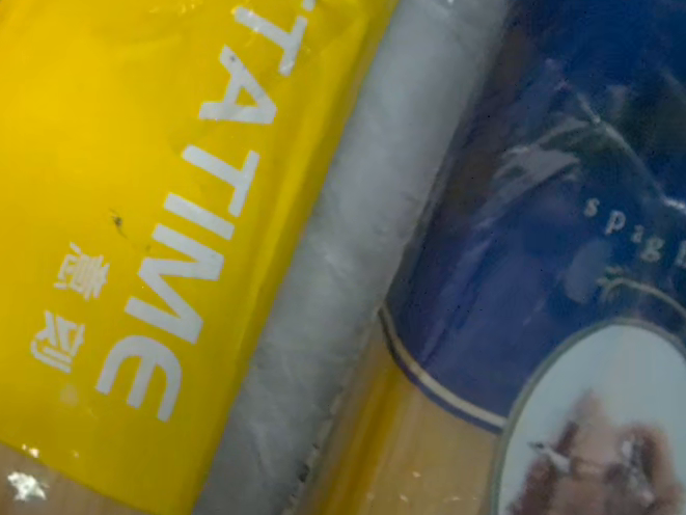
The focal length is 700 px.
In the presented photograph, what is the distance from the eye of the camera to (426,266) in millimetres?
158

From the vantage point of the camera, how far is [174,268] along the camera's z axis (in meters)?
0.134

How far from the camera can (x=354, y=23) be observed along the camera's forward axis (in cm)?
16.0

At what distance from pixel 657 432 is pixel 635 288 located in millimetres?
25

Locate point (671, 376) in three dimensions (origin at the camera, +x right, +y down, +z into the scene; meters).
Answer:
(0.055, 0.020, 0.162)

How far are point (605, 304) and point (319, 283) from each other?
0.053m

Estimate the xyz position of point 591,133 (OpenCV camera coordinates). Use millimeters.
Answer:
(43, -23, 162)

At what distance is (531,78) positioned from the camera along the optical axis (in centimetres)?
16.4

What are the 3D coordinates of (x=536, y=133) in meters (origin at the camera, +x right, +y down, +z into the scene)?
(0.034, -0.023, 0.161)

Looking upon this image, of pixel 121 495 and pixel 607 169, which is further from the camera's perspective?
pixel 607 169

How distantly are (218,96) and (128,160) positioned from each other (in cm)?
2.2

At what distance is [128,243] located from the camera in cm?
13.1

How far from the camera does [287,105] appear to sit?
5.88 inches

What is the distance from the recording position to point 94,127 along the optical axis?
13.2 cm

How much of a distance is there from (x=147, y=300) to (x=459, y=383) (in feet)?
0.196

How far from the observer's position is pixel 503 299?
0.154m

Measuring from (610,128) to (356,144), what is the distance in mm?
49

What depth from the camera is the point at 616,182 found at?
6.41 inches

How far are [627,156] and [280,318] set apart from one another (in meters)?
0.073

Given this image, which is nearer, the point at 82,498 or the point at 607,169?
the point at 82,498
